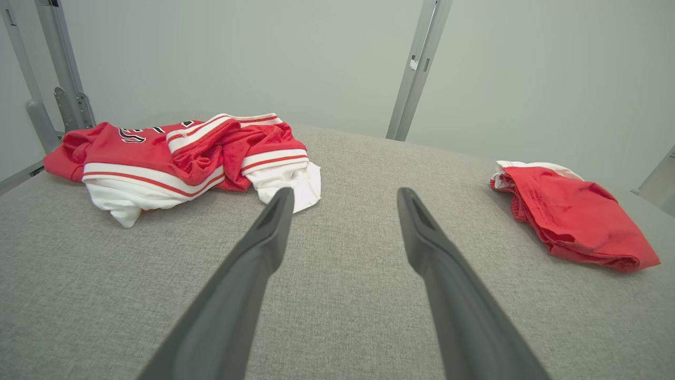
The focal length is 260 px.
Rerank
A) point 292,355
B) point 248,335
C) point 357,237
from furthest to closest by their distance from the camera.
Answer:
point 357,237 → point 292,355 → point 248,335

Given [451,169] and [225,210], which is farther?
[451,169]

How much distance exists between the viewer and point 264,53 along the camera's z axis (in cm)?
72.3

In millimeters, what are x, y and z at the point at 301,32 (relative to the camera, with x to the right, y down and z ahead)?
(-97, -404, 694)

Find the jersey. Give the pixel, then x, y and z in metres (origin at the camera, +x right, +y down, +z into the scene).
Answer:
(158, 153), at (-0.180, -0.028, 0.255)

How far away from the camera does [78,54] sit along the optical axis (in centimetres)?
71.8

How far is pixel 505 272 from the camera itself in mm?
252

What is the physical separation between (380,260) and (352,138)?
285 millimetres

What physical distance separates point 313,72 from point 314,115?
5.13 inches

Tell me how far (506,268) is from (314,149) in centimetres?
28.8

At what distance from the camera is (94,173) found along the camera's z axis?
0.755ft

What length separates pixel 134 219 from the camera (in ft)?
0.75

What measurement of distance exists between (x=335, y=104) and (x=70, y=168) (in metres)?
0.65

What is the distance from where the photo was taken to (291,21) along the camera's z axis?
68.0 cm

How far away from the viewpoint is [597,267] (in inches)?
11.03

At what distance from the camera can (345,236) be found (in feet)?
0.85

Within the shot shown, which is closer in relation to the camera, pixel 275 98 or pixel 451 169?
pixel 451 169

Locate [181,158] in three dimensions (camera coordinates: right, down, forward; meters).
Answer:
(-0.146, -0.022, 0.238)

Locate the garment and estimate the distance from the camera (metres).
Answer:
(575, 216), 0.297 metres
